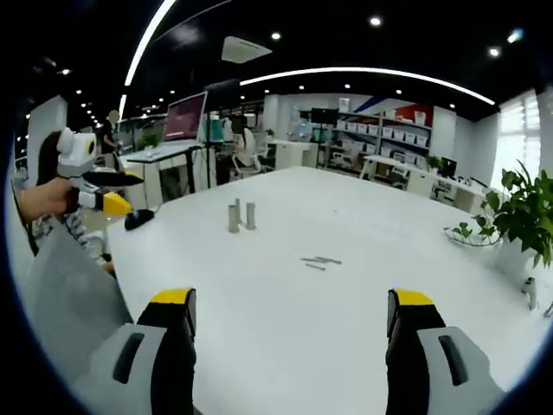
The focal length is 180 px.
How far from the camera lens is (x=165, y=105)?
13.716 feet

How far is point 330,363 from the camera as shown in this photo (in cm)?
15.1

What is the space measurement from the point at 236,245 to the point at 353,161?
4609mm

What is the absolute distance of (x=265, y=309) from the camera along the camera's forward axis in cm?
23.6

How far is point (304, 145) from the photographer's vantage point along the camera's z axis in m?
3.737

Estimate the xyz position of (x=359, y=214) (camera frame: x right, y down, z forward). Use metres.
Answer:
(0.269, 0.023, 0.551)

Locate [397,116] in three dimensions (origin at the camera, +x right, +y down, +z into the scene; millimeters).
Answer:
(3396, -2637, 3885)

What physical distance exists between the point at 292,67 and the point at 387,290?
5.054m

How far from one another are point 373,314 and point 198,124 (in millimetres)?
843

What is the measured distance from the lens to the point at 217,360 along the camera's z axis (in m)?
0.151

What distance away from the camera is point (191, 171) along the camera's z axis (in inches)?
35.93

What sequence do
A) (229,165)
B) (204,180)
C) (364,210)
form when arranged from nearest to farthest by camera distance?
(364,210) → (204,180) → (229,165)

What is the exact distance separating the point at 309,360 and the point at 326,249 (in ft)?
0.817

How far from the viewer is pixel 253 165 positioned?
8.214 ft

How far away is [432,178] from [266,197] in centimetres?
277.5

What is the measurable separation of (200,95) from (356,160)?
4.410 meters

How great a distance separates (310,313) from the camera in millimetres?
229

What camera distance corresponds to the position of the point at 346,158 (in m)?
4.403

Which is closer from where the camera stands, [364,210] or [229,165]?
[364,210]

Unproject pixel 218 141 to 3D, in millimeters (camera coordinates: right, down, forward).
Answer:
(-651, -736, 1877)

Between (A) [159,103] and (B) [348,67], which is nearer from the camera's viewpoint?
(B) [348,67]

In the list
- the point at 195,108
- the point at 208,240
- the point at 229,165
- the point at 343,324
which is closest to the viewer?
the point at 343,324

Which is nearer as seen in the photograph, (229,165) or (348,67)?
(229,165)
